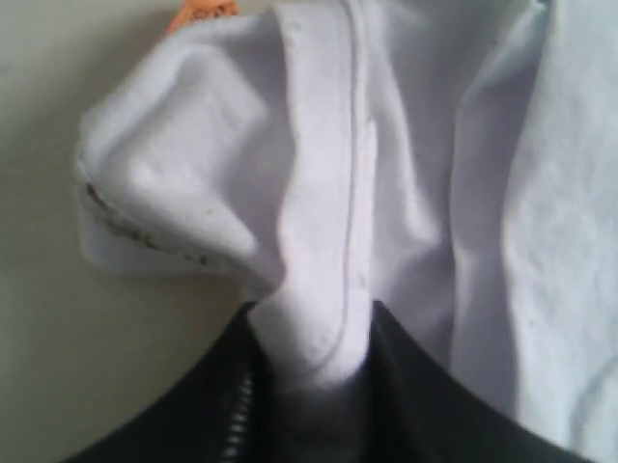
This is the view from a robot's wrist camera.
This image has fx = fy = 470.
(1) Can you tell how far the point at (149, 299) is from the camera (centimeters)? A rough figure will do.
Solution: 12 centimeters, roughly.
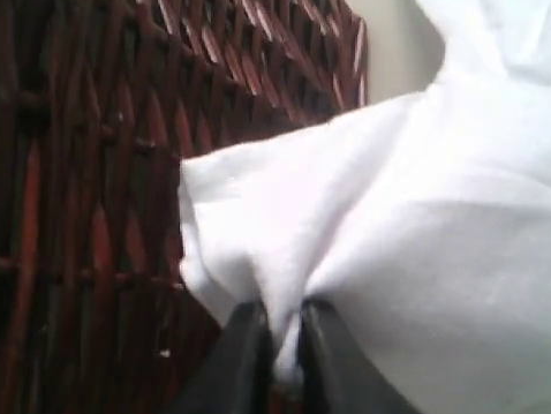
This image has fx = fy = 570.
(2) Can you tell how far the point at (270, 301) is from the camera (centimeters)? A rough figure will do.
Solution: 12 centimeters, roughly.
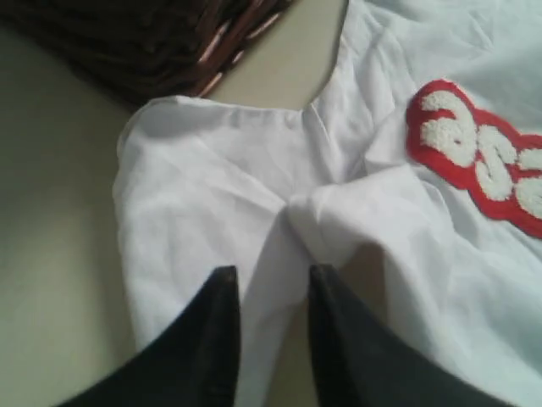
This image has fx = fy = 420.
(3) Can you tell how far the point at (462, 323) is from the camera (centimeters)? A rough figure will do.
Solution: 20 centimeters, roughly.
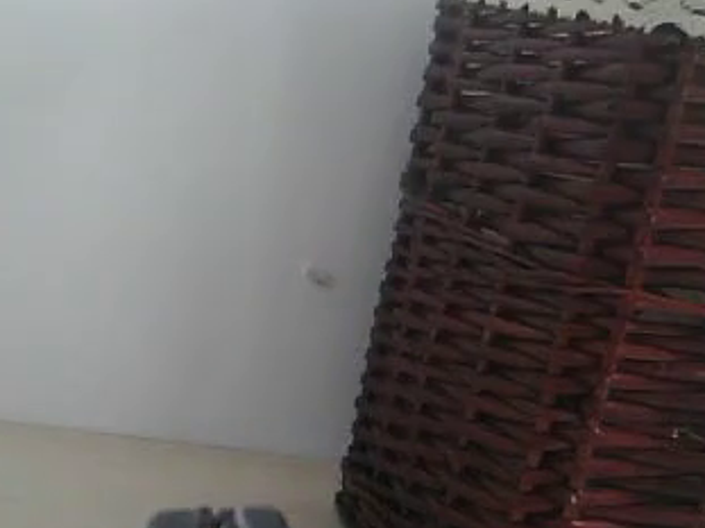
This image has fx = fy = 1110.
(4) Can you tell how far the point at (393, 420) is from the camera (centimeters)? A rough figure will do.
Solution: 59 centimeters, roughly.
